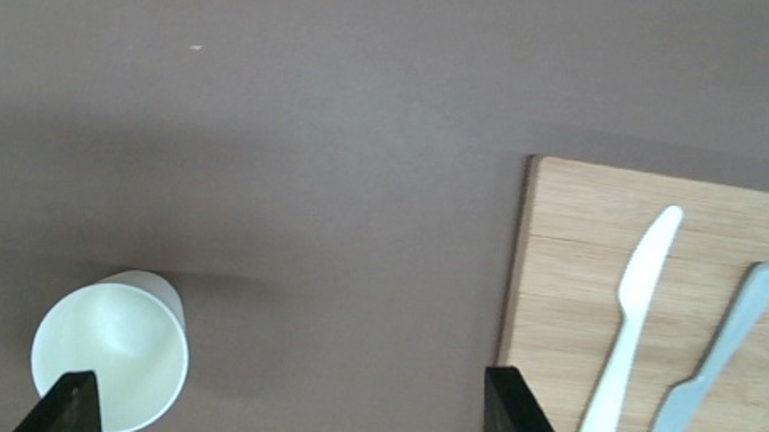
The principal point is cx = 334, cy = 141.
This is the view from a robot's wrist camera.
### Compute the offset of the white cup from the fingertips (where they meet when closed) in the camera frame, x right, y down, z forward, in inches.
(-4.8, 2.2, 9.3)

